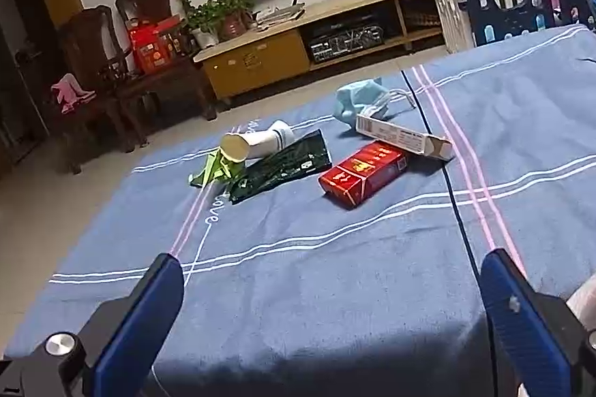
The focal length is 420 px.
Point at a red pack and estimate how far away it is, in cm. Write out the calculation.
Location: (376, 164)
Edge pixels: (332, 195), (397, 148)
Size in the image = √((397 - 332)² + (195 - 148)²) = 80 px
Real size ≈ 9.2 cm
Depth = focal length × real size / size in the image = 420 × 9.2 / 80 = 48.3 cm
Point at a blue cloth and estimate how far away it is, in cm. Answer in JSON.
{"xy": [324, 321], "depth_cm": 31.1}
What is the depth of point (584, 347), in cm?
6.8
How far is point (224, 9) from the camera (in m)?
2.442
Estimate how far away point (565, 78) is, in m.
0.516
